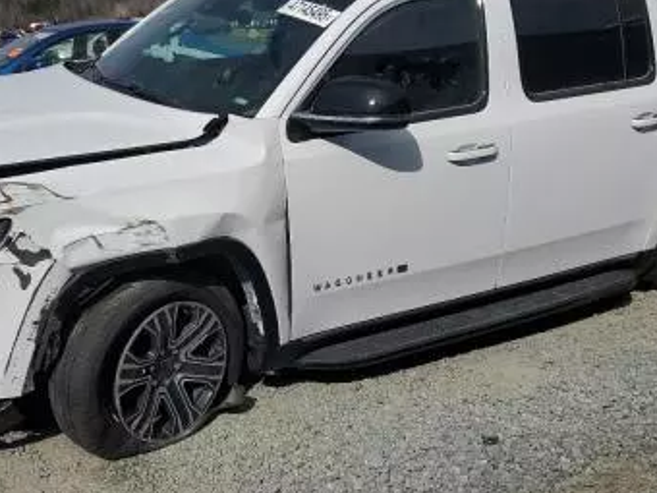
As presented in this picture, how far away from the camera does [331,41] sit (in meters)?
3.98

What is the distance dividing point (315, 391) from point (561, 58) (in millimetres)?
1873

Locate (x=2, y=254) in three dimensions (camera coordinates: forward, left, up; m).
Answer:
(3.31, 1.10, -0.03)

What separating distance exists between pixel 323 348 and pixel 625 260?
183cm

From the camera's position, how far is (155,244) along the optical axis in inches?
140

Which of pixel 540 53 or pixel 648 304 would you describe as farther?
pixel 648 304

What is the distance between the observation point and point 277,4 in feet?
14.3

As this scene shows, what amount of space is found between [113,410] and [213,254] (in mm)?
689

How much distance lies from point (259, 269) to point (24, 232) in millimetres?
918

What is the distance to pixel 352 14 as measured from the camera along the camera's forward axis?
4045 mm

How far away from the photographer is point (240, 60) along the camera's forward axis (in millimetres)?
4183

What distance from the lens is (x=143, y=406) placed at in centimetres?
378

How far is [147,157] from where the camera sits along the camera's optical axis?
3587 millimetres

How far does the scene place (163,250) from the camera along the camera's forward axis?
3.57 m

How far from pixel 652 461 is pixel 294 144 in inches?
71.8

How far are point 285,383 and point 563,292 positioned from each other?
4.60 feet

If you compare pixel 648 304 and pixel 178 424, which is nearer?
pixel 178 424

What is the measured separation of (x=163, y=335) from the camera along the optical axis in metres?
3.73

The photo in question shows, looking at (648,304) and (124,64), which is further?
(648,304)

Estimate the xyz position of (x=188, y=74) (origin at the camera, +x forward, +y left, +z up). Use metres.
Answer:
(4.30, 0.61, 0.75)

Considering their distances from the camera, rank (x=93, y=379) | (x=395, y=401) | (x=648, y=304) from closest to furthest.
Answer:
(x=93, y=379)
(x=395, y=401)
(x=648, y=304)

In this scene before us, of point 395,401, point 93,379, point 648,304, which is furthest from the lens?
point 648,304

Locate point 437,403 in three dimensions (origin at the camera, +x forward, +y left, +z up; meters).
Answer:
(4.33, -0.47, -0.67)
